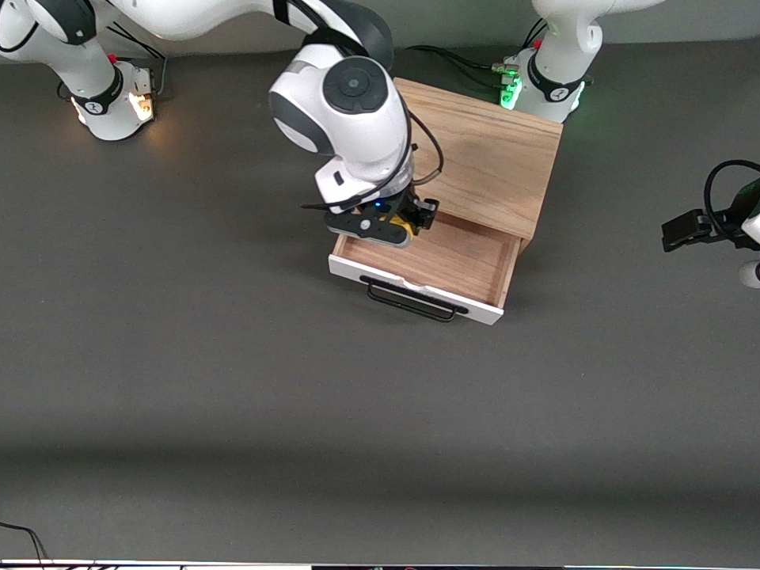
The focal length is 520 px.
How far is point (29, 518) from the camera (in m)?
0.97
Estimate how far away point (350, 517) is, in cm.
95.3
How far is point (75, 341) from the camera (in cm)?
109.0
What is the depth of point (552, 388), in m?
1.01
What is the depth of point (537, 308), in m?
1.07
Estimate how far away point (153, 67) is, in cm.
133.0
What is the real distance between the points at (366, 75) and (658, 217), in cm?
92.5
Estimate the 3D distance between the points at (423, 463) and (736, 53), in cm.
128.1
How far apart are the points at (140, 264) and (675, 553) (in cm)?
116.9
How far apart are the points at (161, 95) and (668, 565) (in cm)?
145.6
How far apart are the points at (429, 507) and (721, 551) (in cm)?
50.5
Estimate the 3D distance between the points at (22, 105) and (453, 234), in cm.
112.3
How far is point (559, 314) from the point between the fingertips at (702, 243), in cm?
40.3
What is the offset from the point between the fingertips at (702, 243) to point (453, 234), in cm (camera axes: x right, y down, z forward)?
-24.4, -4.3, 31.9
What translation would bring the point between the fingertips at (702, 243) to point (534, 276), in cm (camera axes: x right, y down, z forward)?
-4.4, 3.7, 41.7
